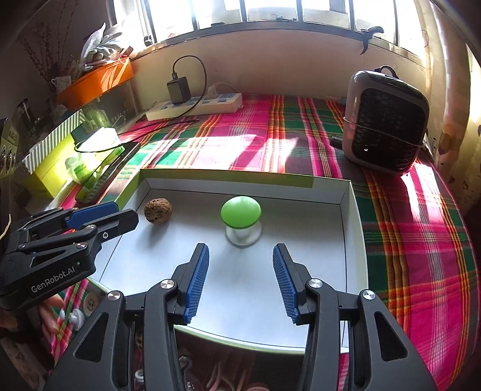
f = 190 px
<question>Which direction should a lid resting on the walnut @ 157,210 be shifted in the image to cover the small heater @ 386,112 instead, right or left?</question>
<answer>right</answer>
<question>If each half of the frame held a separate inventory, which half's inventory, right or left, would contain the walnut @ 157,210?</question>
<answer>left</answer>
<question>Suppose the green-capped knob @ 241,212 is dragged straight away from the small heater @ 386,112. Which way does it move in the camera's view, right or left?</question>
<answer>left</answer>
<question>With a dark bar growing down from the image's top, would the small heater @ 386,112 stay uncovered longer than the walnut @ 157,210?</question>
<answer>no</answer>
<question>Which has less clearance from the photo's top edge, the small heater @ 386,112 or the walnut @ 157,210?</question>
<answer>the small heater</answer>
